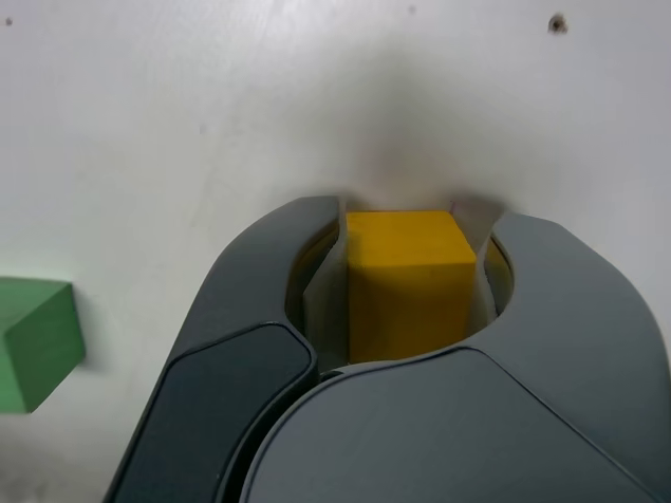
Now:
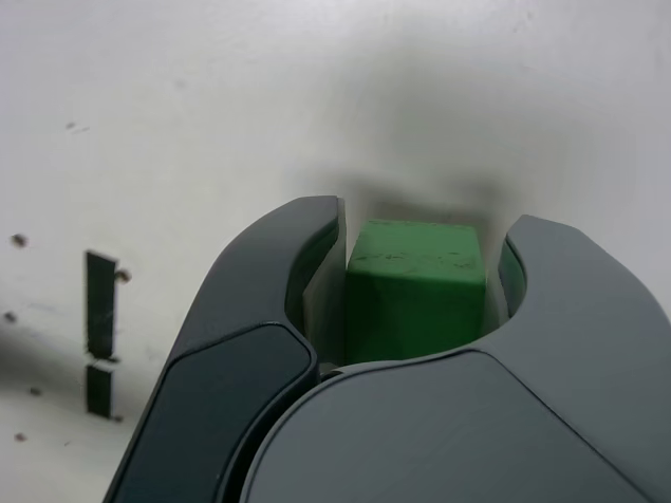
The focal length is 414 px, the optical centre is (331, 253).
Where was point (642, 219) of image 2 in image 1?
hidden
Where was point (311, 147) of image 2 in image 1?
out of view
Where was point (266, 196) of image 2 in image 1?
out of view
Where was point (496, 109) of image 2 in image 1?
[79, 261]
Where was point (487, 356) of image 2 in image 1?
on the gripper
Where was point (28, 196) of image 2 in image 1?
out of view
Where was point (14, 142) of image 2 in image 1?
out of view
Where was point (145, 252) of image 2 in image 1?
out of view
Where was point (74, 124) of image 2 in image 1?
out of view
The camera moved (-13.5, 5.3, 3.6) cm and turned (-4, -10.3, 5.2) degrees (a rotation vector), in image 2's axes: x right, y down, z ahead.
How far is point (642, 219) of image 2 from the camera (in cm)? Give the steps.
Same point in image 1: hidden, so can't triangulate
Estimated depth ≈ 16.3 cm
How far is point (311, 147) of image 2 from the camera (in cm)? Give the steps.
Same point in image 1: out of view, so can't triangulate
Estimated depth ≈ 17.2 cm
